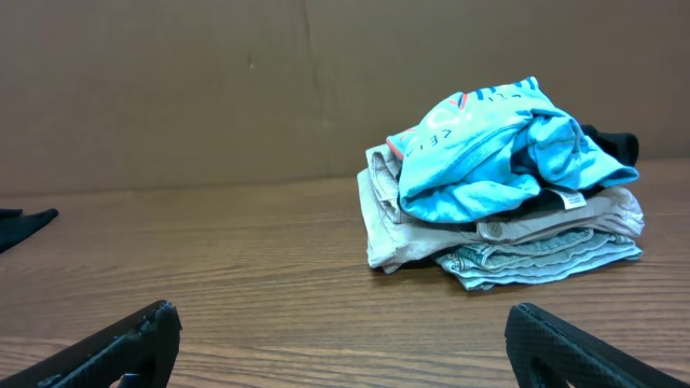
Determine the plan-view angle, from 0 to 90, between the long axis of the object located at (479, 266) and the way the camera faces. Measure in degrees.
About 89 degrees.
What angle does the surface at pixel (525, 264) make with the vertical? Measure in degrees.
About 30 degrees.
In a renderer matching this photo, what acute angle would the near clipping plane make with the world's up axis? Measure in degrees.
About 26 degrees.
